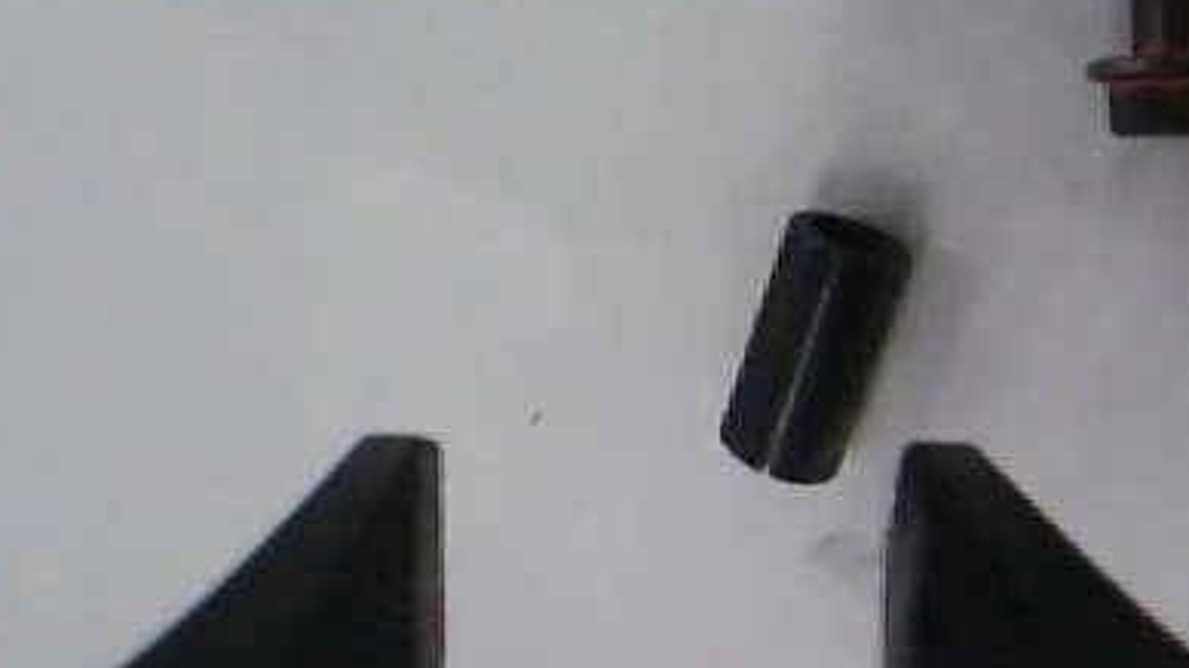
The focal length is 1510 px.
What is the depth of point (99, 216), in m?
0.284
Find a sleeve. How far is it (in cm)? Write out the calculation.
Pixel: (819, 344)
Endpoints: (772, 479), (857, 223)
Span in the image = √((857 - 772)² + (479 - 223)²) = 270 px
Actual span ≈ 3.6 cm
Distance from the camera = focal length × actual span / span in the image = 1510 × 3.6 / 270 = 20.1 cm
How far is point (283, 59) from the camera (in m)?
0.259
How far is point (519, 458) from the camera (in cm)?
24.1
